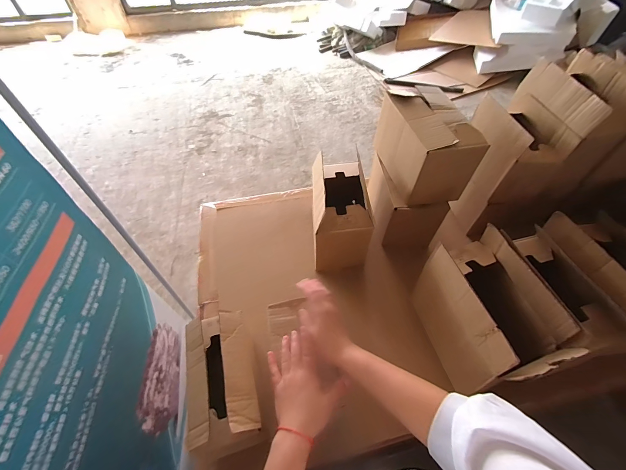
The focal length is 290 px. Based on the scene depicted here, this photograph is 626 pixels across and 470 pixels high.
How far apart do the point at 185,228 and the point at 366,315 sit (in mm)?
1642

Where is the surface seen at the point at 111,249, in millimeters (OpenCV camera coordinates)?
(-563, 40, 813)

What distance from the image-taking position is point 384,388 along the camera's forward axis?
0.411 metres

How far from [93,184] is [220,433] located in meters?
2.234

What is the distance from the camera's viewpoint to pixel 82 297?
26.65 inches

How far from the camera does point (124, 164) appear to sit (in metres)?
2.309

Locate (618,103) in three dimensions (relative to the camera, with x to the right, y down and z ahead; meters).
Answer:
(0.676, -0.289, 0.645)

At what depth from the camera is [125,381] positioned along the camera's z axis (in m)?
0.808

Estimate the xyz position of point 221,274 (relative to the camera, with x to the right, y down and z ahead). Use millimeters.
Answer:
(-237, 102, 748)

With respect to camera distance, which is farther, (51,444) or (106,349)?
(106,349)

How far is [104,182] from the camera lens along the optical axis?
2.091 m

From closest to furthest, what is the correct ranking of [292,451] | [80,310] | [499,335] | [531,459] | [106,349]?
[531,459] < [292,451] < [499,335] < [80,310] < [106,349]

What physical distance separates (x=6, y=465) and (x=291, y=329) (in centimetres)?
50.6

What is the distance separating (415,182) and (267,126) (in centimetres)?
227.3

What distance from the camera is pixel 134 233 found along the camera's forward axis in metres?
1.847

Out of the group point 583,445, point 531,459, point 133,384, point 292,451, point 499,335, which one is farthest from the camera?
point 583,445

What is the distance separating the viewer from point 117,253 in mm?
835

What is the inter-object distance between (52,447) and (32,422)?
0.075 m

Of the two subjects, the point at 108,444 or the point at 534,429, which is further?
the point at 108,444

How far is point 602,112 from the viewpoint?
0.565 meters

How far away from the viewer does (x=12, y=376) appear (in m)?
0.508

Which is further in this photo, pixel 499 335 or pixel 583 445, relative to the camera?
pixel 583 445

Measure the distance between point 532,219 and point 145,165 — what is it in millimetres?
2541
